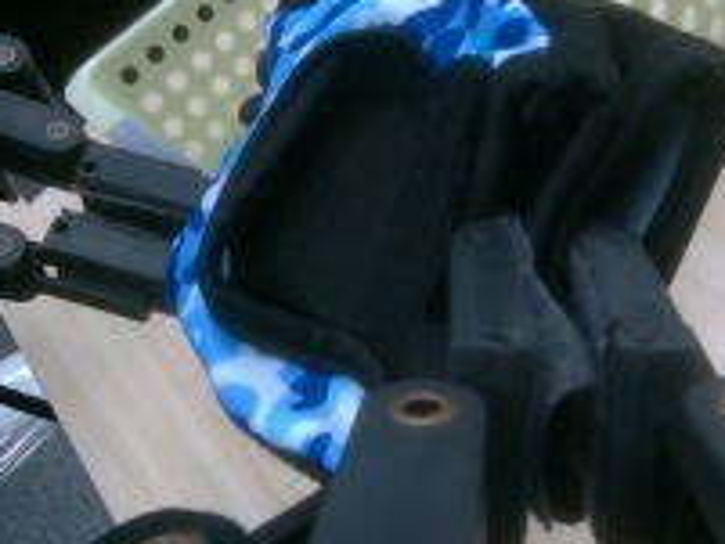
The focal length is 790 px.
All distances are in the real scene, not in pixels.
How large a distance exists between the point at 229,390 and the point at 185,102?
29.8 cm

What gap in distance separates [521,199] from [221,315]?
1.59 inches

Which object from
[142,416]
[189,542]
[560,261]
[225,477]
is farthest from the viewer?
[142,416]

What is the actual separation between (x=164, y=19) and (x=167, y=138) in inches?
2.14

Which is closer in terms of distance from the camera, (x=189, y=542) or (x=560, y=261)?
(x=189, y=542)

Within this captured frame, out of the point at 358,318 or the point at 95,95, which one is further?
the point at 95,95

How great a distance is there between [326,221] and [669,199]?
0.044 metres

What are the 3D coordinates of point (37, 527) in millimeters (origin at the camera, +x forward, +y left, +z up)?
(1264, 478, -381)

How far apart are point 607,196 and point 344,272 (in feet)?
0.112

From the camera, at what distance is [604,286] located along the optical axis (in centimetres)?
8.0

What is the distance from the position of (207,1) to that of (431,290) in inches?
12.17

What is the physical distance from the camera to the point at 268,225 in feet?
0.355

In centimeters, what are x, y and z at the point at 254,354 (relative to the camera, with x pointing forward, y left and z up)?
(10.1, 1.3, -1.0)

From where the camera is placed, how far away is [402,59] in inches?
4.31

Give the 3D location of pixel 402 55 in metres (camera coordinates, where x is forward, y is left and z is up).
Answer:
(0.109, -0.006, 0.030)

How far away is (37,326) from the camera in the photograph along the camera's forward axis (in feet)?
1.350

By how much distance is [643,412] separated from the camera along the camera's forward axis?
69 millimetres

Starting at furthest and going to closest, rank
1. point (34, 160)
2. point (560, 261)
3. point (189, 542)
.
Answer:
point (34, 160)
point (560, 261)
point (189, 542)

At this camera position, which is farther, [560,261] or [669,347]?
[560,261]

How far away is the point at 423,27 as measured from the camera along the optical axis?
0.109 m

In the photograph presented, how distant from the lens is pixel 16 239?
17.2 cm

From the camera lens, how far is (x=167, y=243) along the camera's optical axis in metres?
0.178

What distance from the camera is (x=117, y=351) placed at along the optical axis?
36.8 cm
